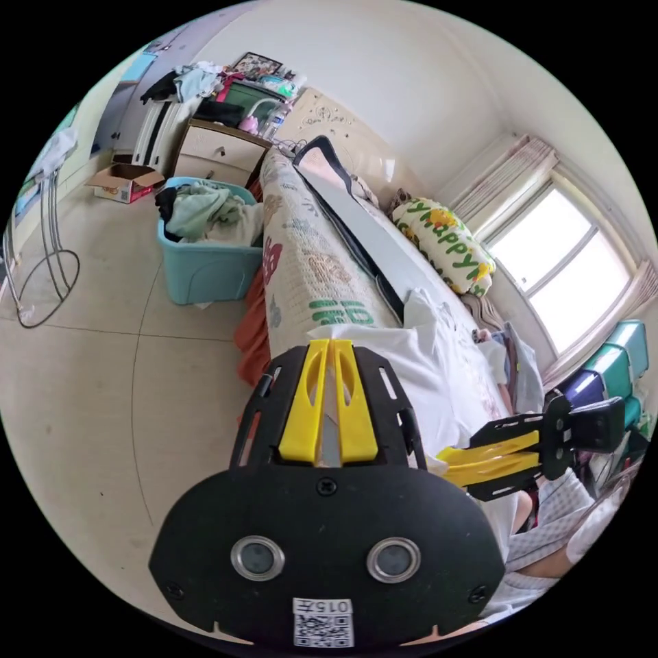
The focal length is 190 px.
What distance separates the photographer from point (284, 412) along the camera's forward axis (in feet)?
0.242

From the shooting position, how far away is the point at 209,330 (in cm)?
55.4

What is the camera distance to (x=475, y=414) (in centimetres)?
26.0

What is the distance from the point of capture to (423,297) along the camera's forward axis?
36.7 centimetres

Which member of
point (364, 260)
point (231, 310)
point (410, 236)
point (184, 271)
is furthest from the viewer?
point (410, 236)

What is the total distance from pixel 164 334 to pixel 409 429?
2.193 feet

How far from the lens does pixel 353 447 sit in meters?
0.062

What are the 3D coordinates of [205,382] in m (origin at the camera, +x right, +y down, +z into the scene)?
(-0.362, 0.134, 0.468)

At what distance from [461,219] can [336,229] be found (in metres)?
2.029

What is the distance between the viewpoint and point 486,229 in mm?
1464

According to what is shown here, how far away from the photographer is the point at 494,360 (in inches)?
23.16

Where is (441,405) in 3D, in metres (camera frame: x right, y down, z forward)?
(0.136, 0.087, 0.210)

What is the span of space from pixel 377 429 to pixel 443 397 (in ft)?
0.667

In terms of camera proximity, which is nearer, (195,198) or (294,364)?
(294,364)

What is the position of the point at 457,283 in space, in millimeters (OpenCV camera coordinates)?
(969, -405, 1277)

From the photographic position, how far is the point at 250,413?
73mm

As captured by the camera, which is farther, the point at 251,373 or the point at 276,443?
the point at 251,373

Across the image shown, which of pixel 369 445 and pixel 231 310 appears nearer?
pixel 369 445

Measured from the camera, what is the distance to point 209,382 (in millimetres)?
475

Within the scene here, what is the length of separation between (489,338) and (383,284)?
2.127 feet

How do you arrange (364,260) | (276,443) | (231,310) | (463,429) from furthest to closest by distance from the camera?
(231,310) → (364,260) → (463,429) → (276,443)

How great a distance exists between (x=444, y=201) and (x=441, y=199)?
6.9cm

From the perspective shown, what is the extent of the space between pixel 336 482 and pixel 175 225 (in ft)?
2.106
